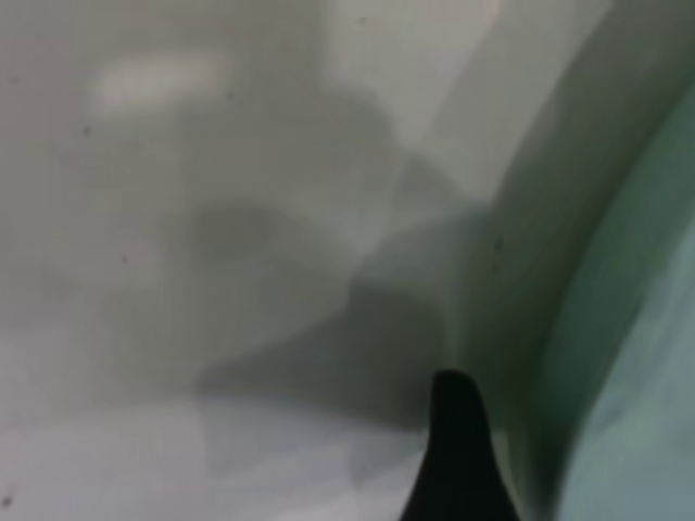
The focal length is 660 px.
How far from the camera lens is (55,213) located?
0.09 m

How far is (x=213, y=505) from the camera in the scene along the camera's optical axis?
122mm

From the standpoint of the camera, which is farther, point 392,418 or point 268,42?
point 392,418

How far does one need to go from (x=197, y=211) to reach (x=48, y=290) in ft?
0.08

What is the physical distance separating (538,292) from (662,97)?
42mm

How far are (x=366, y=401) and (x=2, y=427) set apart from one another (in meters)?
0.06

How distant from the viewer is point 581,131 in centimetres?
11.7

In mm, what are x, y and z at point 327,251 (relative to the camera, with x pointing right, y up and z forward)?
(-5, 3, 109)

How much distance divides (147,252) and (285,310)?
24 millimetres

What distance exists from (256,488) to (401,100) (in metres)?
0.08

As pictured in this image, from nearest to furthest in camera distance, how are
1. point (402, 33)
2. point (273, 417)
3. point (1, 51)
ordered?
point (1, 51) < point (402, 33) < point (273, 417)

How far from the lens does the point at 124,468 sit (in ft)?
0.37

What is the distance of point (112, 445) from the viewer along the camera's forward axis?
0.361ft

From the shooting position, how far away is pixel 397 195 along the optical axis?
0.11m

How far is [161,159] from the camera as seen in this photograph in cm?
9.1

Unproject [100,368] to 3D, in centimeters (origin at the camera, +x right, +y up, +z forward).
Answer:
(-3.9, -1.5, 10.2)

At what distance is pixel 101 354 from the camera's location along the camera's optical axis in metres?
0.10

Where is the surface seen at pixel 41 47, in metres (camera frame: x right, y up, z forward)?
(-0.037, 0.026, 0.080)

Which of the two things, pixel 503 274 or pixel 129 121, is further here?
pixel 503 274

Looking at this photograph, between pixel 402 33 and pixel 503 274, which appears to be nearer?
pixel 402 33

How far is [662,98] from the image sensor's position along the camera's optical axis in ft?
0.39

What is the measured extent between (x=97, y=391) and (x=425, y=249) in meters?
0.06

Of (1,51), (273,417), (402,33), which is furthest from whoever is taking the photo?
(273,417)
